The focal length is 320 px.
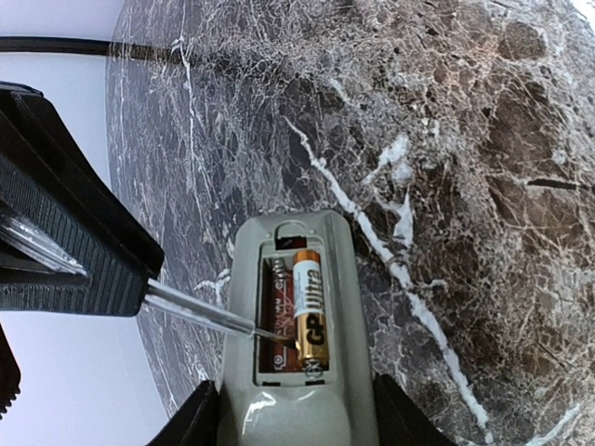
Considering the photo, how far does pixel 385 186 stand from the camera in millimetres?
126

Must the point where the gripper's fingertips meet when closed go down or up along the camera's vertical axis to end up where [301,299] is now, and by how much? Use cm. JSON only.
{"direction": "up", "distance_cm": 3.0}

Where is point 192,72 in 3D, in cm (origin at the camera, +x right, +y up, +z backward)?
(-8.4, 13.2, -24.7)

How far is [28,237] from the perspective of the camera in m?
0.073

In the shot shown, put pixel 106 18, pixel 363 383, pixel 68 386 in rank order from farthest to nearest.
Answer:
pixel 106 18 > pixel 68 386 > pixel 363 383

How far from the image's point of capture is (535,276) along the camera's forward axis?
83 millimetres

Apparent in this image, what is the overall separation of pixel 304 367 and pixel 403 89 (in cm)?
10.8

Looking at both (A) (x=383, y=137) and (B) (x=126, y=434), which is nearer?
(A) (x=383, y=137)

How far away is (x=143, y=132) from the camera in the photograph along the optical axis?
35.7 centimetres

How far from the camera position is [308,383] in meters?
0.085

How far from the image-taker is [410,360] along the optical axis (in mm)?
122

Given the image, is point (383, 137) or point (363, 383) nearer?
point (363, 383)

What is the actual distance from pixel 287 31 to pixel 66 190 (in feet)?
0.478

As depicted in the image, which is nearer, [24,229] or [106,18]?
[24,229]

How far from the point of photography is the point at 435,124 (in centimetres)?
10.6

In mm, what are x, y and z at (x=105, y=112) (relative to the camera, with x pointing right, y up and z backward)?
(-392, 237, -572)

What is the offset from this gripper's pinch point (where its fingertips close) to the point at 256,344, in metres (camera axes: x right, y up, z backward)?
(-0.013, 0.017, -0.001)

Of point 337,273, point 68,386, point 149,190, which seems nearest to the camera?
point 337,273

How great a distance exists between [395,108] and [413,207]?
0.041m

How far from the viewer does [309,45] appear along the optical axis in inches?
5.81

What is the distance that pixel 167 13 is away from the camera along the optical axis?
11.60 inches

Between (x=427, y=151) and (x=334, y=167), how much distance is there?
0.152 ft

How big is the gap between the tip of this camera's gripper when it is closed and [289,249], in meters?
0.051

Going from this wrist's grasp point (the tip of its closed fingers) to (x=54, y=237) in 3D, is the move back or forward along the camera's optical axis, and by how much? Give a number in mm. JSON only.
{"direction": "back", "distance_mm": 28}

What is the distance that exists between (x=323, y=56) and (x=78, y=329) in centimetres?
54.5

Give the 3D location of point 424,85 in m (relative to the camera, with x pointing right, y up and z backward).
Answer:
(0.051, 0.053, -0.107)

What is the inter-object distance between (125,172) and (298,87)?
375 millimetres
